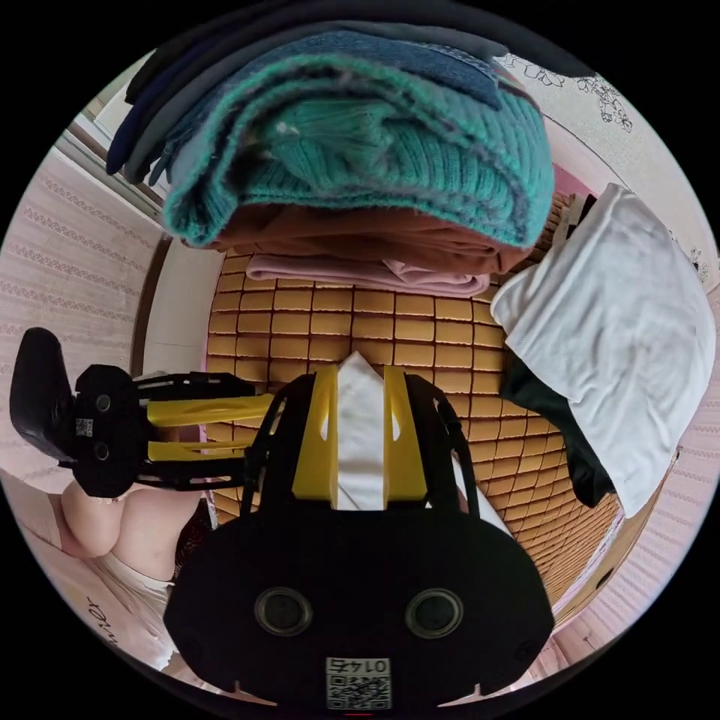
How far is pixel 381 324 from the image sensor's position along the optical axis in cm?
22.4

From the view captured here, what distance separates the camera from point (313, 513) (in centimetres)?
4.8

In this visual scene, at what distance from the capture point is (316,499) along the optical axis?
0.06 metres
